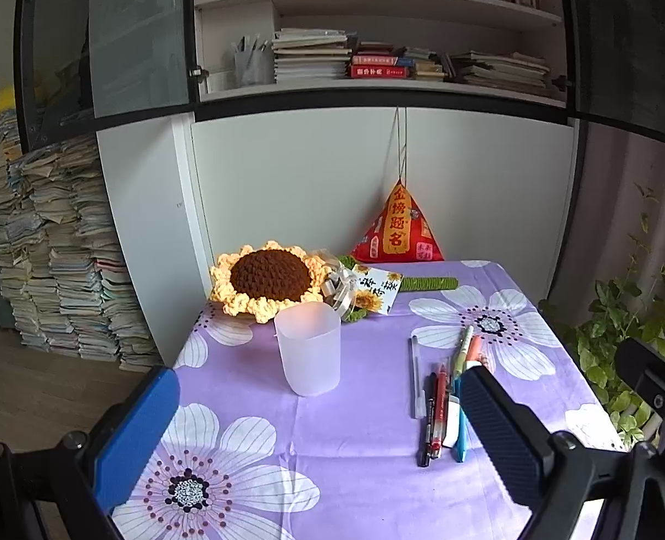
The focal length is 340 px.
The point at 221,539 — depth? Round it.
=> 23 cm.
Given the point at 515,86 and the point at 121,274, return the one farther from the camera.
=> The point at 121,274.
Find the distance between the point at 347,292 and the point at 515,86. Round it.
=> 83 cm.
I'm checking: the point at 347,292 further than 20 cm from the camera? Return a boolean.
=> True
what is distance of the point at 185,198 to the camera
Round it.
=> 76 cm.
